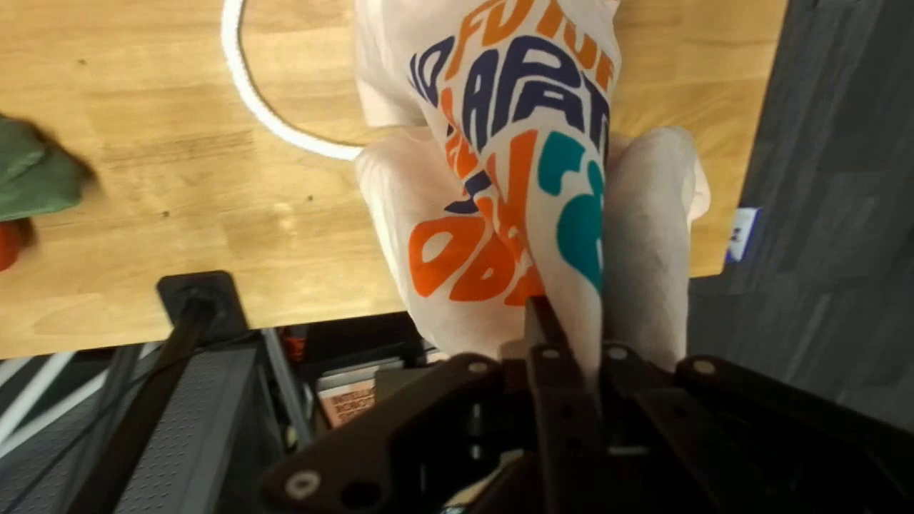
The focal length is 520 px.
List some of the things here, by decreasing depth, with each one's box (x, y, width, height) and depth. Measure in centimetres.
black metal clamp: [69, 271, 179, 243], 53.3 cm
white rope: [221, 0, 141, 161], 49.3 cm
red round object: [0, 222, 21, 49], 46.4 cm
green fabric pouch: [0, 118, 84, 104], 44.8 cm

